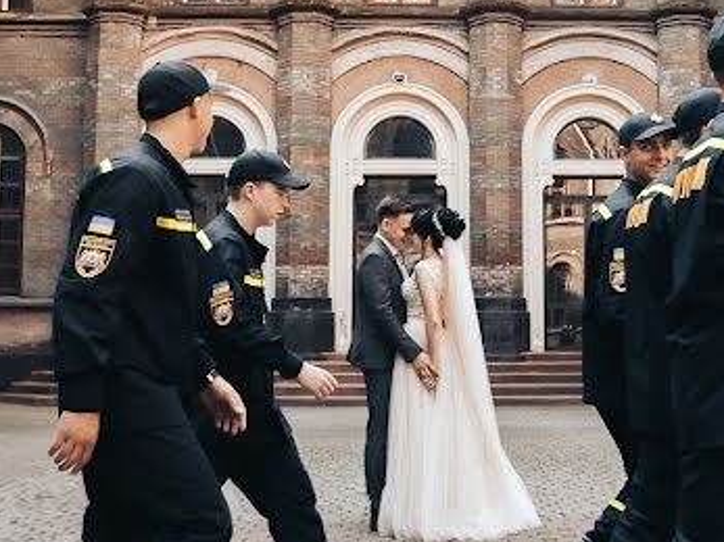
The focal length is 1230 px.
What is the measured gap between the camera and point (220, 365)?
18.2 feet

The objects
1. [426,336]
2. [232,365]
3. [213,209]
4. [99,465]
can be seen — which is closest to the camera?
[99,465]

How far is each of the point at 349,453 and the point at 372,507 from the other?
436cm

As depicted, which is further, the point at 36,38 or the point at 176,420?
the point at 36,38

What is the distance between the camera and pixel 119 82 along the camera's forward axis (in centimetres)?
2144

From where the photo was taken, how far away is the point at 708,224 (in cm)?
358

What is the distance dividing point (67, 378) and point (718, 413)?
1960 millimetres

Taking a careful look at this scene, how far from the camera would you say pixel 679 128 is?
18.5 ft

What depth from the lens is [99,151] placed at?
21.5 metres

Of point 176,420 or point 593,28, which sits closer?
point 176,420

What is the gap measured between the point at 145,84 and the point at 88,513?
1511 millimetres

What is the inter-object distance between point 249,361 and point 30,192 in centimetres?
1752

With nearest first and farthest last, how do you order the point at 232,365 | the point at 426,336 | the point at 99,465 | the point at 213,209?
1. the point at 99,465
2. the point at 232,365
3. the point at 426,336
4. the point at 213,209

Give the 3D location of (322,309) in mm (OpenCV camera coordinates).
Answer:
(-665, 642, 21113)

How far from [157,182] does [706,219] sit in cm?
176

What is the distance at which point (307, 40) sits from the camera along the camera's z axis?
2140cm

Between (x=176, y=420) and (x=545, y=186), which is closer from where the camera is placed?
(x=176, y=420)

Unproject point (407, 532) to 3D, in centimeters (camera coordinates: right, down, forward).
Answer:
(30, 165, 791)

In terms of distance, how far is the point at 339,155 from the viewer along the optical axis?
21.7 meters

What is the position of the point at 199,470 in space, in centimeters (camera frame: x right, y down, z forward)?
(-53, 65, 410)

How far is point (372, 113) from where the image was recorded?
21866mm

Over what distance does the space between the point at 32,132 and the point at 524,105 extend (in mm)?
8807

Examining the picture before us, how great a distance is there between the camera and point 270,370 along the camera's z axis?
557 centimetres
